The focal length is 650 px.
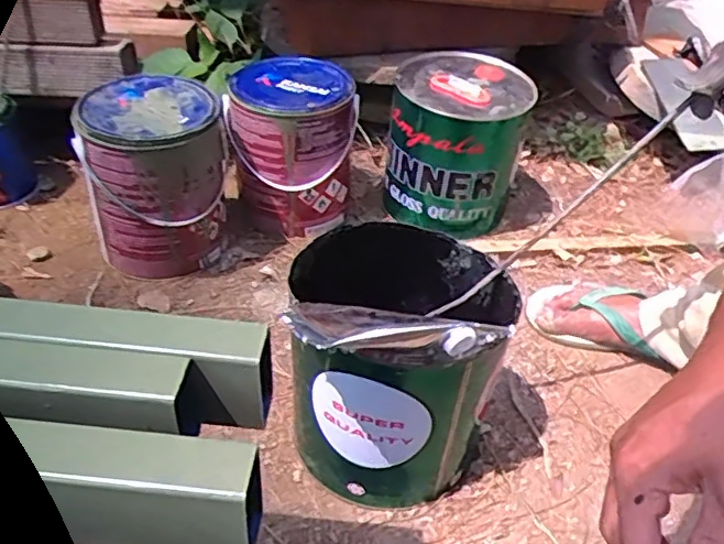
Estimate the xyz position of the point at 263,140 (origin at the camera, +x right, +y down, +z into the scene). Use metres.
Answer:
(-0.124, -0.165, 0.816)

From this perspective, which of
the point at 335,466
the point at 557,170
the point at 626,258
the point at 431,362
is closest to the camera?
the point at 431,362

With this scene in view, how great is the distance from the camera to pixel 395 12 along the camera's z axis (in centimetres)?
95.9

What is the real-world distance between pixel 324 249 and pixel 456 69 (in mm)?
420

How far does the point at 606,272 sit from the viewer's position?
2.938 ft

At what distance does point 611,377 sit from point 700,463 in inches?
17.74

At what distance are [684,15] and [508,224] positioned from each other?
2.221ft

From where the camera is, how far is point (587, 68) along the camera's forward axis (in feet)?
3.916

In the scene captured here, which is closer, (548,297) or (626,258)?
(548,297)

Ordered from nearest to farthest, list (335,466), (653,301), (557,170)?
(335,466)
(653,301)
(557,170)

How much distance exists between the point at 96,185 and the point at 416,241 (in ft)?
1.271

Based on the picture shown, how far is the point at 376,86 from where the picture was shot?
99.1 centimetres

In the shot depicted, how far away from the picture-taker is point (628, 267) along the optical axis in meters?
0.906

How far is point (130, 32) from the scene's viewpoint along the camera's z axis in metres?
0.998

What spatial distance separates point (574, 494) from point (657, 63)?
78.4 cm

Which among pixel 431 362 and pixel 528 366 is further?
pixel 528 366

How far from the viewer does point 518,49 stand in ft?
3.650

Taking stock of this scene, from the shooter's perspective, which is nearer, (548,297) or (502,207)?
(548,297)

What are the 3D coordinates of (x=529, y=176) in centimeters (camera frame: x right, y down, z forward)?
(27.6, -15.7, 107.1)

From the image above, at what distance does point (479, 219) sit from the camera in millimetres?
921

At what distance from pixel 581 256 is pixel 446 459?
43.1 centimetres

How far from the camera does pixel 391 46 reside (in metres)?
1.012

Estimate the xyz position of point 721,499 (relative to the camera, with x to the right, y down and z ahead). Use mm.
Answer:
(176, 112, 319)
